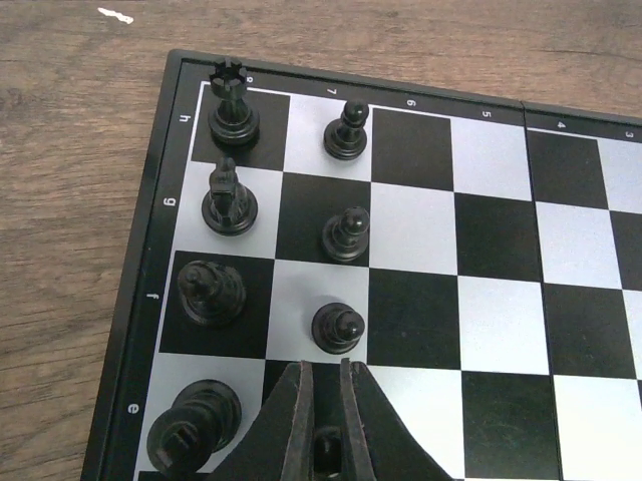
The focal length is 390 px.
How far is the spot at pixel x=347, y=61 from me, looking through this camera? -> around 6.9 in
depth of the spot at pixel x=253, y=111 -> around 5.4 in
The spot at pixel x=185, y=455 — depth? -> around 2.9 in
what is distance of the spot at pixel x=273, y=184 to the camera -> around 5.3 in
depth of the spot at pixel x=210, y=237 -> around 5.0 in
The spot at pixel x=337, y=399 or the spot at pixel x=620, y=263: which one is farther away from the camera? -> the spot at pixel x=620, y=263
